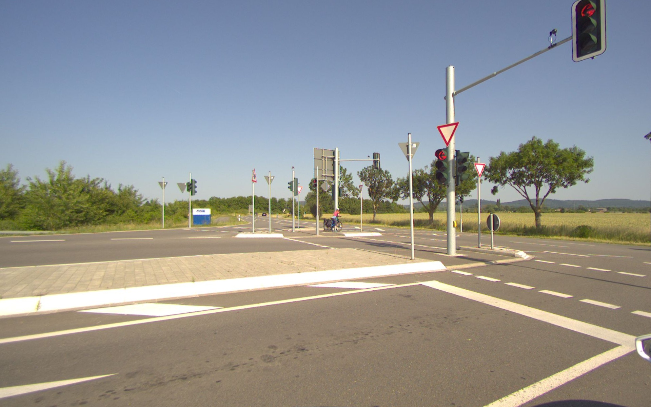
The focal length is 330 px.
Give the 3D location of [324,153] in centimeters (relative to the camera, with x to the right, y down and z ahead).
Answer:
(-29, -379, 2527)

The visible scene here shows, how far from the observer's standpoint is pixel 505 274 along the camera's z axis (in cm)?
754

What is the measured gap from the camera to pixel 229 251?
9.52 metres

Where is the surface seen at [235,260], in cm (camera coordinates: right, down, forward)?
(-213, 121, 764)

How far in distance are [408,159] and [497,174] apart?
30267 mm

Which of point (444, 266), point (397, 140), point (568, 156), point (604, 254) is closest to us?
point (444, 266)

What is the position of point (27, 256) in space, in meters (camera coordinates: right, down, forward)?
(-7.64, 1.24, 8.48)

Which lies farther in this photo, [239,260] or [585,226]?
[585,226]

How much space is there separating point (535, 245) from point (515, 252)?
14.6 ft

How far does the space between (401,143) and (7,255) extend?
1060 cm

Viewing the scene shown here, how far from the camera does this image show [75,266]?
6579 millimetres

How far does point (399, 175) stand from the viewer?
167 feet

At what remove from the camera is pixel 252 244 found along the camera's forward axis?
41.3ft

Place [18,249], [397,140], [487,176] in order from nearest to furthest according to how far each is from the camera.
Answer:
[397,140]
[18,249]
[487,176]

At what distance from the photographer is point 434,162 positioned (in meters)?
11.0

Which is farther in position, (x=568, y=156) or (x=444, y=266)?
(x=568, y=156)

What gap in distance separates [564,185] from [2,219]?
49248 millimetres

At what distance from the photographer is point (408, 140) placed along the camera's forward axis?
889 centimetres

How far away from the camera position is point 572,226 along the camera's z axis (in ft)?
104

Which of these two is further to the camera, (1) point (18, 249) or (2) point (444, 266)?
(1) point (18, 249)

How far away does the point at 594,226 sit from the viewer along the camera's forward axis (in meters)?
30.7

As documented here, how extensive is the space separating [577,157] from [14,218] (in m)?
50.2

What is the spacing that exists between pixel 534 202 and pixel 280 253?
33.2 metres
